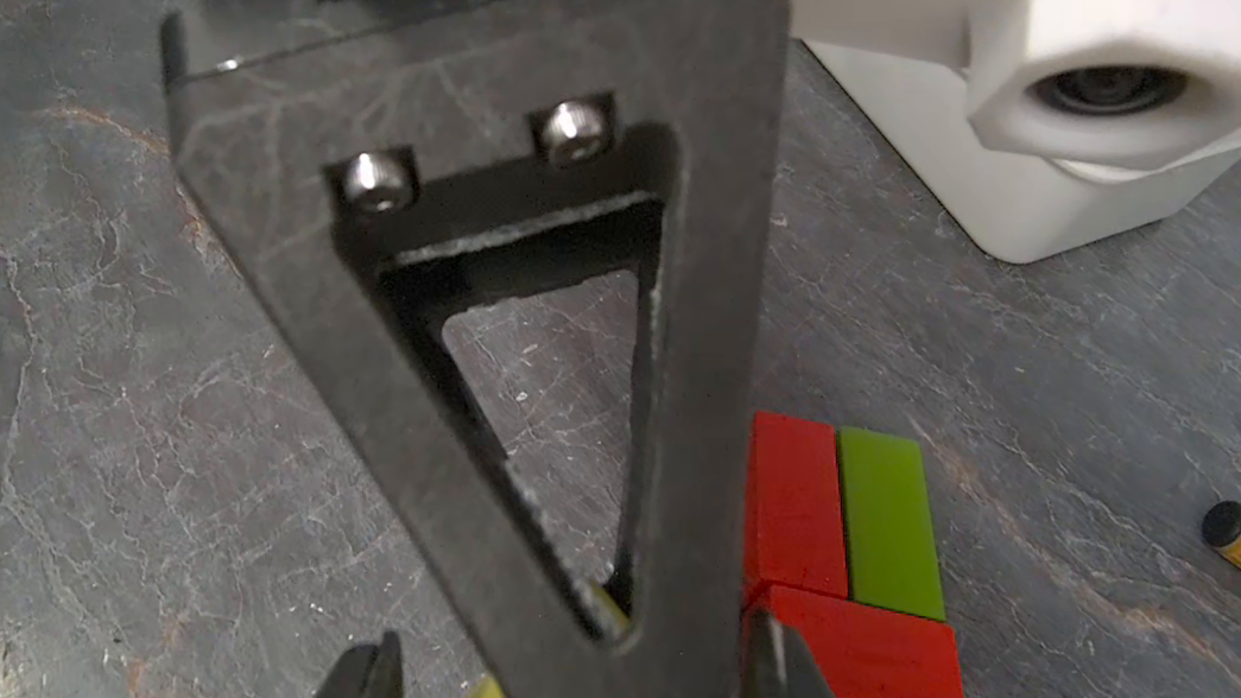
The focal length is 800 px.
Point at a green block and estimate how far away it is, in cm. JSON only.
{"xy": [885, 483], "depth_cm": 28.5}
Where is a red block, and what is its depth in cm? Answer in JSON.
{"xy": [885, 657], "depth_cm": 24.9}
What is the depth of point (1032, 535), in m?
0.313
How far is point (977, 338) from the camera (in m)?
0.369
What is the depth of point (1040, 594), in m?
0.299
